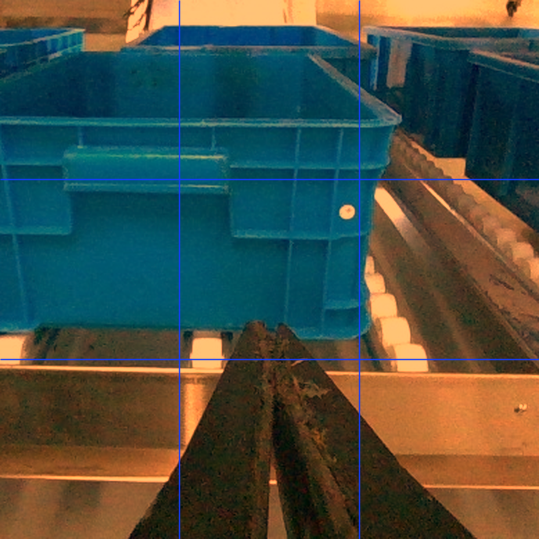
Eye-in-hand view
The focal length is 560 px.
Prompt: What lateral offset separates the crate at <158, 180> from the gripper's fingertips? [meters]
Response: Left: 0.045m

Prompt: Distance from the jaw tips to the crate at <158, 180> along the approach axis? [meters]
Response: 0.234m

